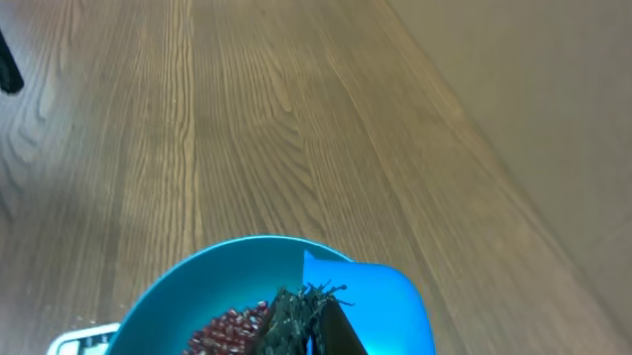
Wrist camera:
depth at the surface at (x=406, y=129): 48.5 centimeters
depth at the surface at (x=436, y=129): 49.2 centimeters
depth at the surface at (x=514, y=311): 33.6 centimeters
